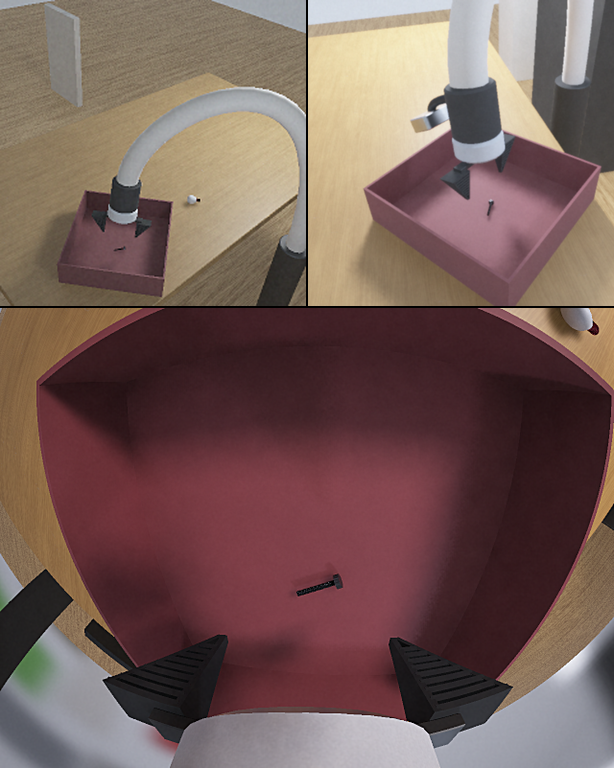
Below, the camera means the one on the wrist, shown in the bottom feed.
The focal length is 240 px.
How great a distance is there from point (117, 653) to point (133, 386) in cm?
148.0

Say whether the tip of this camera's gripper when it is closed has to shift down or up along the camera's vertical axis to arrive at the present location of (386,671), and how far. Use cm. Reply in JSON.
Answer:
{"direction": "down", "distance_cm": 8.3}

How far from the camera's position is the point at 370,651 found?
194mm

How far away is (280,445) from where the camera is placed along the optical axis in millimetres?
122

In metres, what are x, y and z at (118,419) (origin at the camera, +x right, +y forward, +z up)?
(-0.119, 0.108, 0.075)

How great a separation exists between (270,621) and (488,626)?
0.547ft

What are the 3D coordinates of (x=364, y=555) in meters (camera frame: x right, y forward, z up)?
(0.036, 0.149, -0.010)

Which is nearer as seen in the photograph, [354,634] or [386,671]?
[354,634]

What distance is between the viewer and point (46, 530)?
0.576 ft

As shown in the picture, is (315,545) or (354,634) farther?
(354,634)

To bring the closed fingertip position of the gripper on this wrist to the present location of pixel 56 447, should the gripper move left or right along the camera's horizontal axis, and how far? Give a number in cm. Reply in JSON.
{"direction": "left", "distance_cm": 12.4}

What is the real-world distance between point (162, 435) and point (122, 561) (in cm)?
8.4

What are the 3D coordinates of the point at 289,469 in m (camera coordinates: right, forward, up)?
(-0.010, 0.128, 0.037)

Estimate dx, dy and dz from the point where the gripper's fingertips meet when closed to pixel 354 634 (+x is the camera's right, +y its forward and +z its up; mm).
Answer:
(37, 75, -27)

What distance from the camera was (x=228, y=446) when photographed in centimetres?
12.4

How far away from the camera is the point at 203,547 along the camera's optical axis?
0.157 metres

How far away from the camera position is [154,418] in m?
0.117

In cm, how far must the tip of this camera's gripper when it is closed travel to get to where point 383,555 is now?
7.3

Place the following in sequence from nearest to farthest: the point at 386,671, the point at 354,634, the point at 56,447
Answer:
the point at 56,447, the point at 354,634, the point at 386,671

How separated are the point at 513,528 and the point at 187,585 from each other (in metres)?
0.238

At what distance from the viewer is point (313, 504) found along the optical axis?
0.448ft

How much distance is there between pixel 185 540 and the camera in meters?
0.156

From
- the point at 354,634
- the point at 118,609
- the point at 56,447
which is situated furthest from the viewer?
the point at 354,634

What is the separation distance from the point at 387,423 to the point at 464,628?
0.170m

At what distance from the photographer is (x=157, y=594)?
0.165 meters

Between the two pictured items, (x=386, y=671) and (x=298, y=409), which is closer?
(x=298, y=409)
